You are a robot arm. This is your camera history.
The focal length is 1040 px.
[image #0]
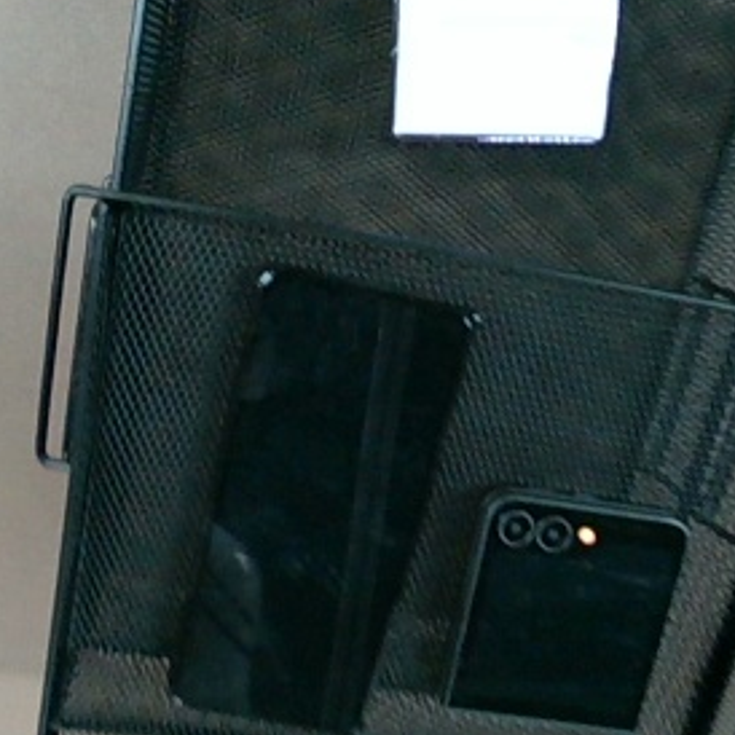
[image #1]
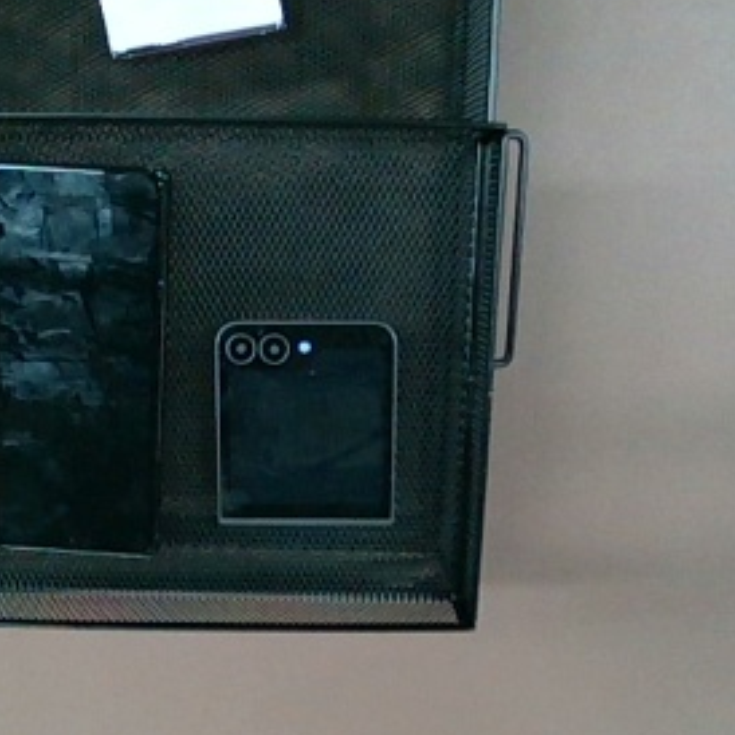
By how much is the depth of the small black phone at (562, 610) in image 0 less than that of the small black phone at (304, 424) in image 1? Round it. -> 6 centimeters.
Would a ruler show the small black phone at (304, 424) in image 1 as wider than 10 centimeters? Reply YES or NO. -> NO.
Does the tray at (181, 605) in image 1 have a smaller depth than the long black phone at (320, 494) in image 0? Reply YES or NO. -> NO.
